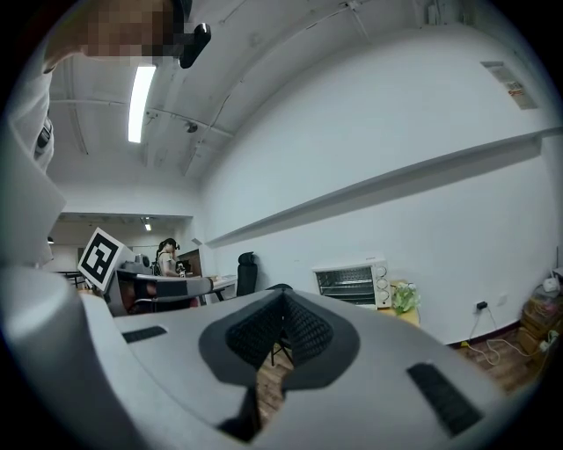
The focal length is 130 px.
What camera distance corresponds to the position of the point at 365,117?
30.71 inches

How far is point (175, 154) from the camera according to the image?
2.180m

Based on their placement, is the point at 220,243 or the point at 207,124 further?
the point at 220,243

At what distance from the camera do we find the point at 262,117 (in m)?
1.564

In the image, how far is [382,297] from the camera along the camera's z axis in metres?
0.528

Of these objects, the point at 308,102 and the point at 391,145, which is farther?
the point at 308,102

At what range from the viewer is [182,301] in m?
0.144

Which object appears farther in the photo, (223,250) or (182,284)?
(223,250)

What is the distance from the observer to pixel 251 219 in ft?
5.260

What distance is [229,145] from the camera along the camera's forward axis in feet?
6.988

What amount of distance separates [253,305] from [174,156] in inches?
139.84

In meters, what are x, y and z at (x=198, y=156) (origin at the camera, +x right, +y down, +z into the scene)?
(-1.799, -1.431, 2.308)

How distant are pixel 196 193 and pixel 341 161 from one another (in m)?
3.339

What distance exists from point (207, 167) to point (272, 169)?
7.619 feet

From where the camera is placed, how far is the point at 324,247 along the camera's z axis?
1.172 meters

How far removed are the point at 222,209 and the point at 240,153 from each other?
0.973 m

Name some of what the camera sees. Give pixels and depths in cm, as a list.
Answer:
- toaster oven (352, 284): 84.9 cm

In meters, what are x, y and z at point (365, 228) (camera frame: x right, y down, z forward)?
(0.639, 0.029, 0.954)
